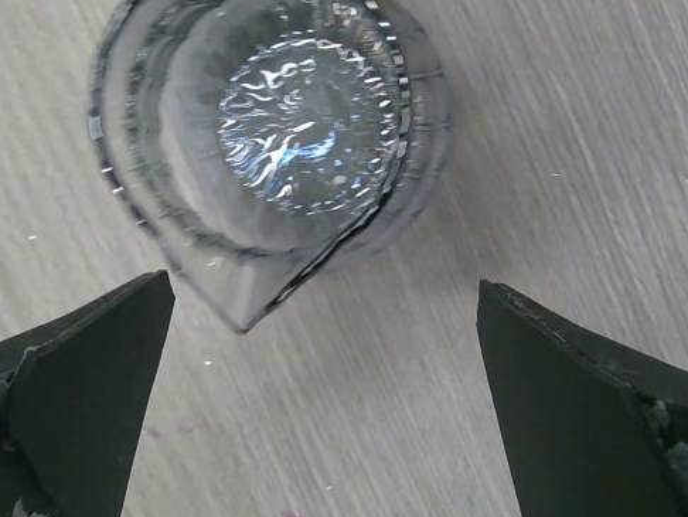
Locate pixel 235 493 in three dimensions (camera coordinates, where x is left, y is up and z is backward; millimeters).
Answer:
(48, -104, -251)

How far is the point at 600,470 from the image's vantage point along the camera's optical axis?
0.085 meters

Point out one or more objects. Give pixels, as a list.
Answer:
- clear glass server [272,128]

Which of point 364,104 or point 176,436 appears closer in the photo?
point 364,104

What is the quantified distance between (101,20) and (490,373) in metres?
0.197

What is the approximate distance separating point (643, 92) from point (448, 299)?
10.7cm

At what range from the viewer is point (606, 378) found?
84mm

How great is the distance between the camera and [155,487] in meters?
0.253

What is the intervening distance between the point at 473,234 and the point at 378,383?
7.3 cm

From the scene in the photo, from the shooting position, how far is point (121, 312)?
0.387 feet

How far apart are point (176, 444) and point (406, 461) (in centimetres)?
10.1

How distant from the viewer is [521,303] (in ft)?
0.408

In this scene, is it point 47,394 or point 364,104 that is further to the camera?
point 364,104

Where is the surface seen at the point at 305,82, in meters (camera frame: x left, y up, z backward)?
(0.015, 0.066, -0.206)

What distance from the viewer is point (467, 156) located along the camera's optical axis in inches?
8.45

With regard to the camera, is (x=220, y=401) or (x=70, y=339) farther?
(x=220, y=401)

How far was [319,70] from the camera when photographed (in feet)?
0.669

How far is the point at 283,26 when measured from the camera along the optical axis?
0.196 metres
